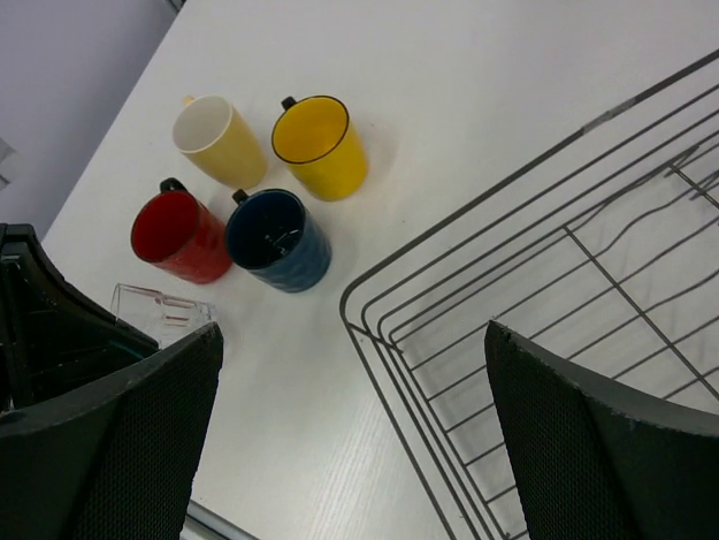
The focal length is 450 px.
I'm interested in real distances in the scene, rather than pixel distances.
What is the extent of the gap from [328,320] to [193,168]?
0.315m

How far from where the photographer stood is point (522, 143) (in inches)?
18.95

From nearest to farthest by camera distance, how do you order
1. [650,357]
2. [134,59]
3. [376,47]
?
[650,357]
[376,47]
[134,59]

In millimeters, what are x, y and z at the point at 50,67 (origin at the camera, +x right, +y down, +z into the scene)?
(-471, -308, 675)

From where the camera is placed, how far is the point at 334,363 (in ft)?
1.493

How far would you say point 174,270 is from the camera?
490 millimetres

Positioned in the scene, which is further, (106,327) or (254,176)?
(254,176)

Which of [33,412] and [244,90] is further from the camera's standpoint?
[244,90]

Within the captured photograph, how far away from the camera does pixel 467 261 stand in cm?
45.1

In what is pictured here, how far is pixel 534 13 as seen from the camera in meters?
0.542

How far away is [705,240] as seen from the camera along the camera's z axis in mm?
385

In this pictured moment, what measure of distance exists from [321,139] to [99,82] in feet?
1.572

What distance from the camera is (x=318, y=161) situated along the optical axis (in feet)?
1.488

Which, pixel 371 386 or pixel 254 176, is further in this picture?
pixel 254 176

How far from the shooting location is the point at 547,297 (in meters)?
0.407

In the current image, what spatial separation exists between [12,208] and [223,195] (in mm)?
359

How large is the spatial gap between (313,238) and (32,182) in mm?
533

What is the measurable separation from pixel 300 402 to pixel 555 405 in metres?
0.385

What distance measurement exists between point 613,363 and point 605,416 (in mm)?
343

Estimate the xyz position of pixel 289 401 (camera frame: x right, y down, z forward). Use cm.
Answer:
(-7.1, 13.3, 45.5)

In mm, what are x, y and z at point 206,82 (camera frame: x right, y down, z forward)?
(-236, -289, 688)

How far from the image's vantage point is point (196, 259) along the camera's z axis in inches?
19.27

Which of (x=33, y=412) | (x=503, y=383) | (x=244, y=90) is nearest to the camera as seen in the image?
(x=33, y=412)
